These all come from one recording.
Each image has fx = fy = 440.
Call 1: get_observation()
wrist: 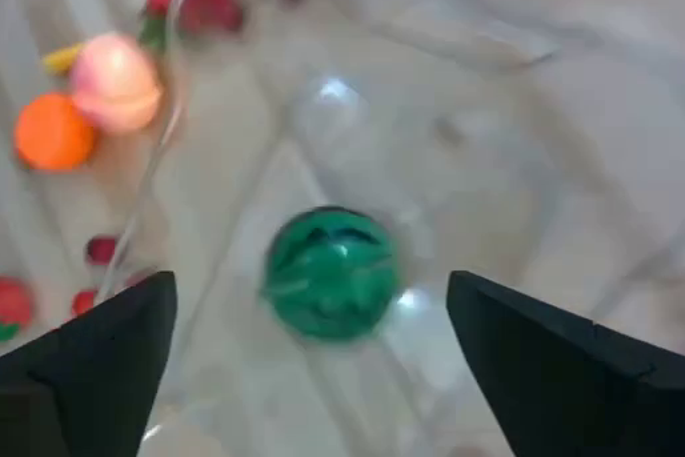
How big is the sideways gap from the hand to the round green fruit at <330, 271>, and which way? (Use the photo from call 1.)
0.012 m to the right

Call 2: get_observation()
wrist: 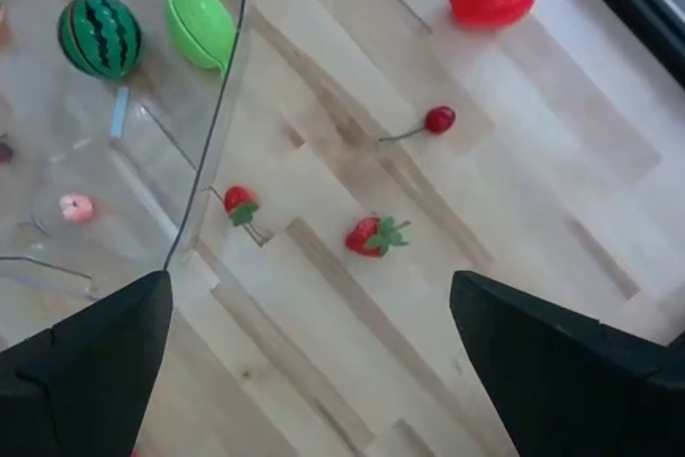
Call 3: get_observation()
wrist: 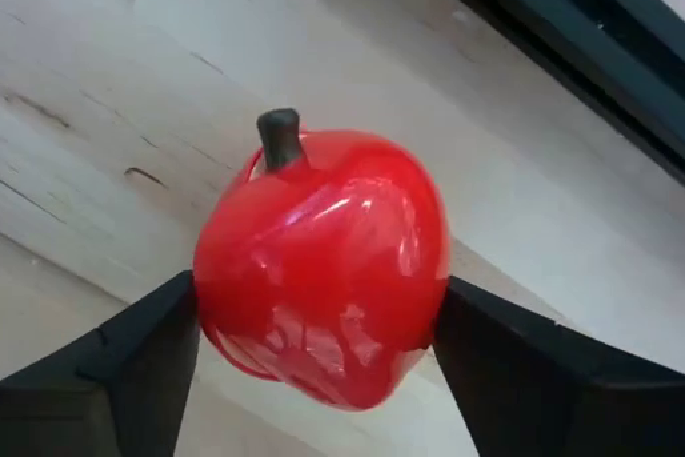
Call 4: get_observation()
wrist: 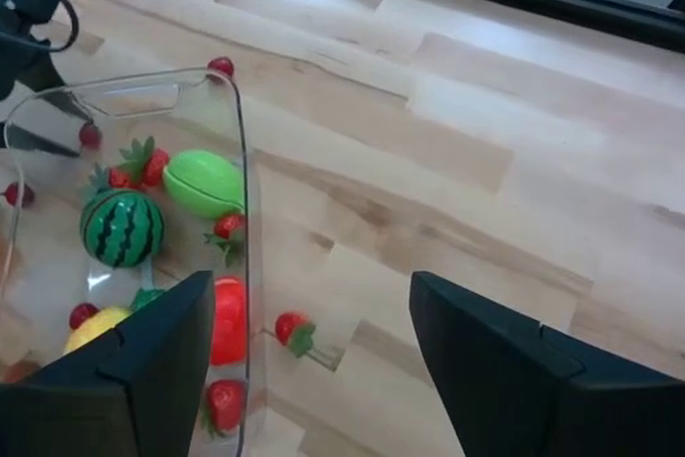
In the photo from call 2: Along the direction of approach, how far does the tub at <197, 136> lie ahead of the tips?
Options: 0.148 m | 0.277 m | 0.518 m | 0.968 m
0.277 m

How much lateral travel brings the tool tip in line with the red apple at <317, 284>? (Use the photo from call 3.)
0.004 m to the left

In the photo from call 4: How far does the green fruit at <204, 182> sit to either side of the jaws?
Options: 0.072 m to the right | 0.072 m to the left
0.072 m to the left

